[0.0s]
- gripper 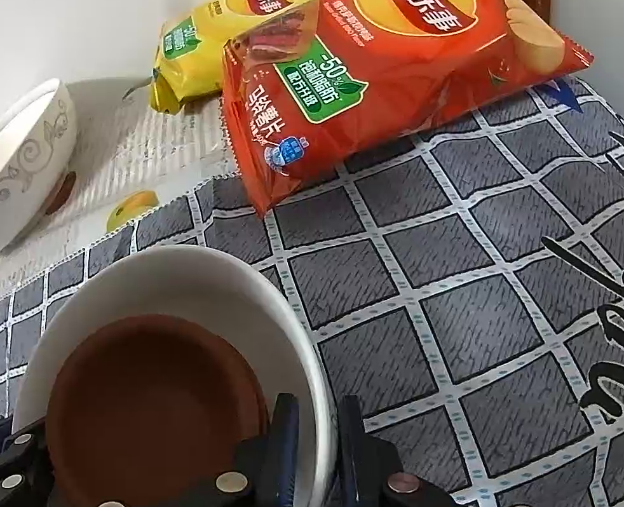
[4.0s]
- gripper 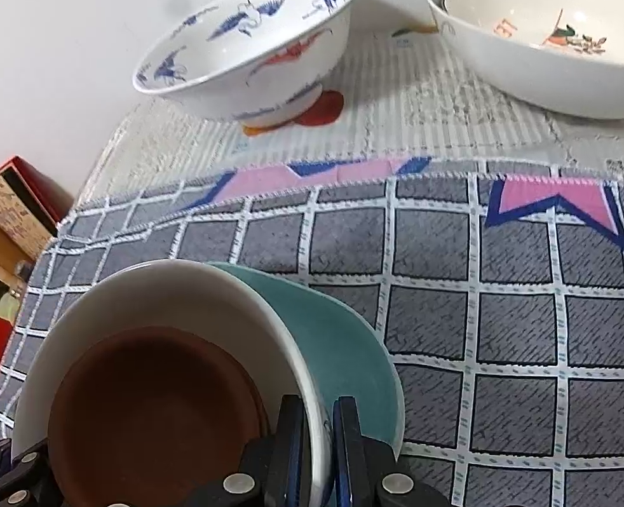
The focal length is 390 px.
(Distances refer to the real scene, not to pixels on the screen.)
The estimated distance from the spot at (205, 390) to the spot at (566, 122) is 25.8 cm.
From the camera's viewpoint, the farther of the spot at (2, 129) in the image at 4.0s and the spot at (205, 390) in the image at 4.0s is the spot at (2, 129) in the image at 4.0s.
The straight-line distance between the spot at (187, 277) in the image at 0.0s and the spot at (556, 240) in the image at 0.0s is 14.8 cm.
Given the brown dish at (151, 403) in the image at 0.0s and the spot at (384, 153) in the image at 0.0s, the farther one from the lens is the spot at (384, 153) in the image at 0.0s.
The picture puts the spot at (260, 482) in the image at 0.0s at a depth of 7.3 cm.
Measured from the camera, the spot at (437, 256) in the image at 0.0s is 15.7 cm away.
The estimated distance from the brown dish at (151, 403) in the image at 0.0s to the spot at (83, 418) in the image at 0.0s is 2.5 cm.
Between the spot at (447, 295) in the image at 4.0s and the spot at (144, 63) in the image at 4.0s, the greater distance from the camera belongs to the spot at (144, 63) in the image at 4.0s.
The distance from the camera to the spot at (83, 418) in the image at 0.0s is 10.5 cm.
